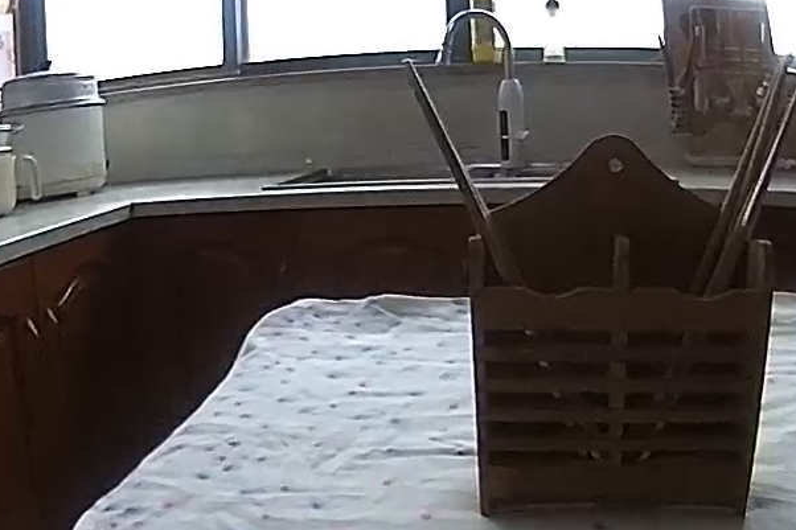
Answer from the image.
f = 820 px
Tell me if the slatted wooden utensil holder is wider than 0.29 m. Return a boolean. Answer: False
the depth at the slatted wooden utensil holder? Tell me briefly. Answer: Depth: 0.371 m.
